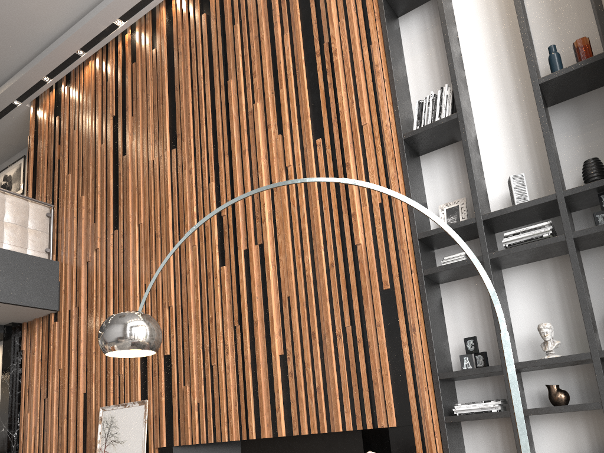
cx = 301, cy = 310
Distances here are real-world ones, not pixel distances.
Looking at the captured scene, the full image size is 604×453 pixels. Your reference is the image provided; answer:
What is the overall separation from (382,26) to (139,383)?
152 inches

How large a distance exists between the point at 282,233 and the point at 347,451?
186 cm

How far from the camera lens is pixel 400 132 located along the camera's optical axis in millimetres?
3976

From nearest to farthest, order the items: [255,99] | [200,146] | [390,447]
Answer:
[390,447] < [255,99] < [200,146]

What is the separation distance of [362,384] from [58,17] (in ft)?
18.5

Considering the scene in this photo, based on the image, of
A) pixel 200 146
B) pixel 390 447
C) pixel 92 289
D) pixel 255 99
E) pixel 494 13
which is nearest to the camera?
pixel 390 447

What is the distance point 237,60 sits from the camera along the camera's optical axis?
4.87m

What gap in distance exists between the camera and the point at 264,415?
410 centimetres

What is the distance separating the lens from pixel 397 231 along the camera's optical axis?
3.69 m

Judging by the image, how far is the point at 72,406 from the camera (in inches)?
220

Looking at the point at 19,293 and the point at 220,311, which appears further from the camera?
the point at 19,293

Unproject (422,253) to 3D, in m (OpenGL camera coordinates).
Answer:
(0.88, 0.41, -3.77)

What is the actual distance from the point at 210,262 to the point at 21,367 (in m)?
3.25

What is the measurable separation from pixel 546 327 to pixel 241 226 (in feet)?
8.52

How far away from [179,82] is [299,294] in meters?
2.88

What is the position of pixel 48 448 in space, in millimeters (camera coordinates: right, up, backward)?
(-2805, -1524, -5702)

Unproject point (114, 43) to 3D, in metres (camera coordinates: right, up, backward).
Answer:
(-2.24, 3.20, -6.19)

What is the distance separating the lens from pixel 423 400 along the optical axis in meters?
3.40

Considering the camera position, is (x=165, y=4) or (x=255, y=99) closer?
(x=255, y=99)

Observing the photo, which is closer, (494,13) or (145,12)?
(494,13)

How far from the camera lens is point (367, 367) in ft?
12.1

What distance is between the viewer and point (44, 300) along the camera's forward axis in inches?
232

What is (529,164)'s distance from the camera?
3.72m
